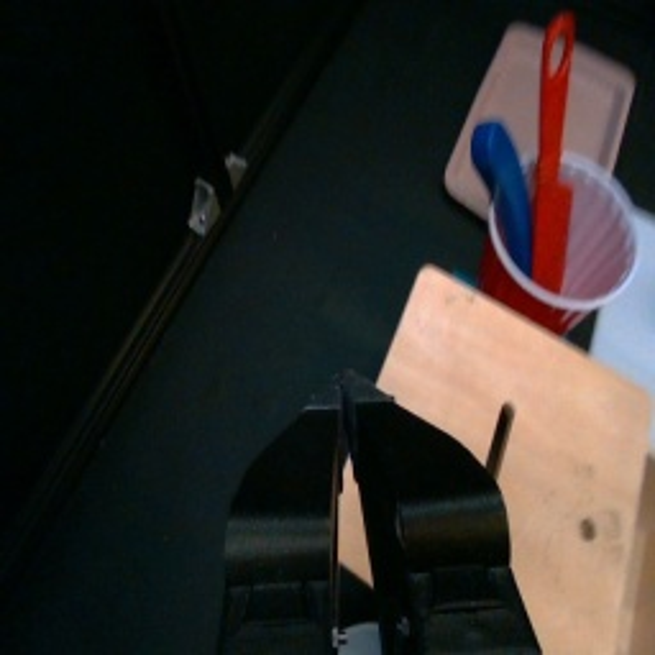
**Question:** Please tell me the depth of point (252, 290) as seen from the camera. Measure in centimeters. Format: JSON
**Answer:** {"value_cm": 41.8}

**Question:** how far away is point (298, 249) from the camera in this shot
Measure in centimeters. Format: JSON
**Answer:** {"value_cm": 43.3}

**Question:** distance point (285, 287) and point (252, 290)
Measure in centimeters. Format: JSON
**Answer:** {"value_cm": 3.5}

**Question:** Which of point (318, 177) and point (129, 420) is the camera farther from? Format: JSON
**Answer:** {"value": "point (318, 177)"}

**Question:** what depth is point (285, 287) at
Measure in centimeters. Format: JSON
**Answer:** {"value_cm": 41.8}

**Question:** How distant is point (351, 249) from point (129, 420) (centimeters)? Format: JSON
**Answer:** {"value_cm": 25.6}

